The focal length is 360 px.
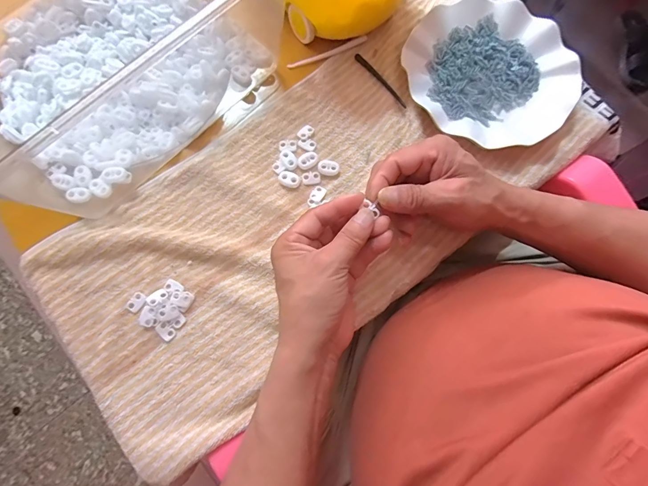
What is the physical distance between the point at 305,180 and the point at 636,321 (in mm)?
291

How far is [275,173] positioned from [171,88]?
0.138 m

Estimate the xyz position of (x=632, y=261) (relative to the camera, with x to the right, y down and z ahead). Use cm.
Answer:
(26.8, 1.6, 31.0)

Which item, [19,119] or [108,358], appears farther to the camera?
[19,119]

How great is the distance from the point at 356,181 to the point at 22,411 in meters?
0.901

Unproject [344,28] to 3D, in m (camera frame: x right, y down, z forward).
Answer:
(0.022, -0.228, 0.379)

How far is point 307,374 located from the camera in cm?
26.1

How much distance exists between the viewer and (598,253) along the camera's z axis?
0.314 metres

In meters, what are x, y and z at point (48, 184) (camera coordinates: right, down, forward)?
(-0.263, -0.055, 0.340)

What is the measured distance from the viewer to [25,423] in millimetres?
764

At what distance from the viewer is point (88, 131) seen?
1.161 feet

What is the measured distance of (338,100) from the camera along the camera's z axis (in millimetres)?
392

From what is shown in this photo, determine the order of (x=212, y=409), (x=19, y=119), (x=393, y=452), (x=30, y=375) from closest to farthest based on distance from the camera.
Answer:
(x=393, y=452) → (x=212, y=409) → (x=19, y=119) → (x=30, y=375)

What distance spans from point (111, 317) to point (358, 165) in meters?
0.282

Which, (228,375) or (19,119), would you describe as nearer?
(228,375)

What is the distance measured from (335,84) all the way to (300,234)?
0.654ft

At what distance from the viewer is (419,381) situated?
267 mm

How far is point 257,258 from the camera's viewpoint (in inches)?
13.52

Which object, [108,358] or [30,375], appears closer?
[108,358]

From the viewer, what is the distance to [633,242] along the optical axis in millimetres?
307

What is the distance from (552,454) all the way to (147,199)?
0.379 m

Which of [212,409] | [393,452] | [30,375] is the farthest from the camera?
[30,375]

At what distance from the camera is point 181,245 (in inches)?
13.30
